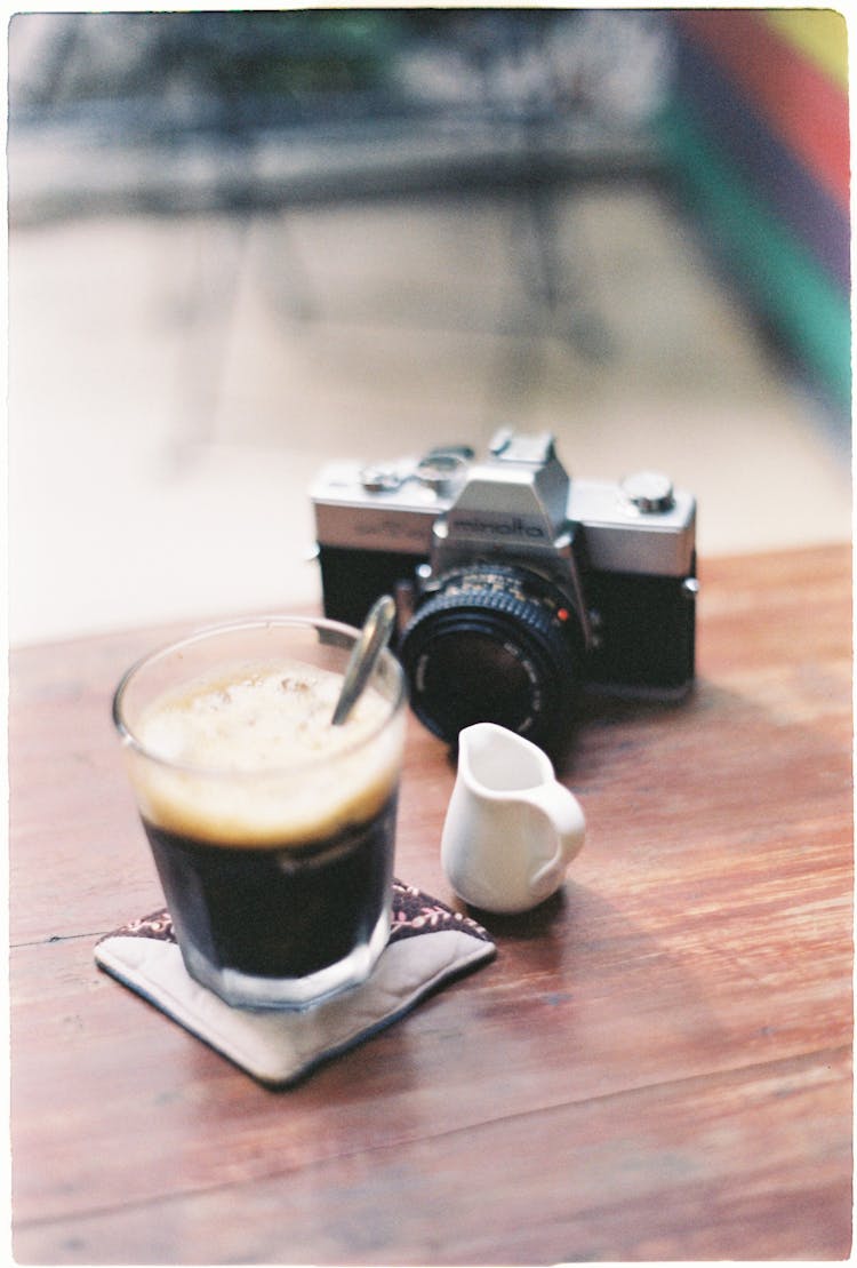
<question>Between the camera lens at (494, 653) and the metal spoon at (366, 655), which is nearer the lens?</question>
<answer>The metal spoon</answer>
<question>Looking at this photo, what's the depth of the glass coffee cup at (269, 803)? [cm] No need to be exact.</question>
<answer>Approx. 57cm</answer>
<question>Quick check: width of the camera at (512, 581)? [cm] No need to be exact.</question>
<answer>Approx. 14cm</answer>
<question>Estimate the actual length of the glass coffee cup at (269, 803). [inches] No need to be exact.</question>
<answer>Approx. 4in</answer>
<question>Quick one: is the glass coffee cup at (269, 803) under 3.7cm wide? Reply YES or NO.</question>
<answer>NO</answer>
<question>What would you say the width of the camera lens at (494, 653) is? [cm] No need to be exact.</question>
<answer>Approx. 6cm</answer>
